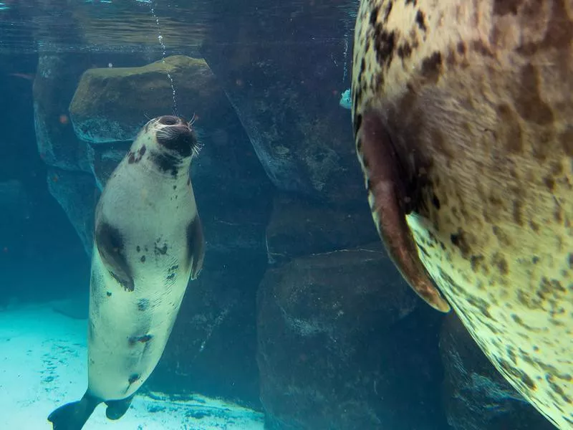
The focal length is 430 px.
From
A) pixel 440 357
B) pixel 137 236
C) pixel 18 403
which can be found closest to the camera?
pixel 137 236

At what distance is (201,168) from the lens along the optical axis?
33.0ft

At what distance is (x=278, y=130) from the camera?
8.96m

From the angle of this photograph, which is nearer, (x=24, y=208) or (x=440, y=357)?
(x=440, y=357)

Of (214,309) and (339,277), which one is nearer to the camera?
(339,277)

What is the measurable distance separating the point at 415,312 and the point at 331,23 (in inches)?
293

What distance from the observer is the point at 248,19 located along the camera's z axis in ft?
36.1

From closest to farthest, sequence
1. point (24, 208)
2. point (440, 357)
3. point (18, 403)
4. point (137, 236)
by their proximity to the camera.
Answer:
point (137, 236), point (440, 357), point (18, 403), point (24, 208)

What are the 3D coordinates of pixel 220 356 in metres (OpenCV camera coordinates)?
(-1.57, 3.36, 10.26)

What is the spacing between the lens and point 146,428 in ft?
28.4

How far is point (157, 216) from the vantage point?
5.30 m

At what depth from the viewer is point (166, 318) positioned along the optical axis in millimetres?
6562

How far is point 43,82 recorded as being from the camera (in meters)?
13.0

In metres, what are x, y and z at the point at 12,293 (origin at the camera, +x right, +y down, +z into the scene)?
(-10.25, 2.93, 16.16)

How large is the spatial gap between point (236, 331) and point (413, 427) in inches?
174

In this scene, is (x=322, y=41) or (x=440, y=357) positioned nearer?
(x=440, y=357)

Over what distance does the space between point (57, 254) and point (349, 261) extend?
14050mm

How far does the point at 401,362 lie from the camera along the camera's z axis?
25.5ft

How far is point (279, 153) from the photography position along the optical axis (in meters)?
9.08

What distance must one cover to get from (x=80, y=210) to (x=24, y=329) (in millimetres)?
3931

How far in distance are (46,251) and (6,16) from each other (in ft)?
29.2

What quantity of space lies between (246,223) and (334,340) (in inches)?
144

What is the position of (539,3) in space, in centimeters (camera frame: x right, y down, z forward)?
(43, -36, 73)
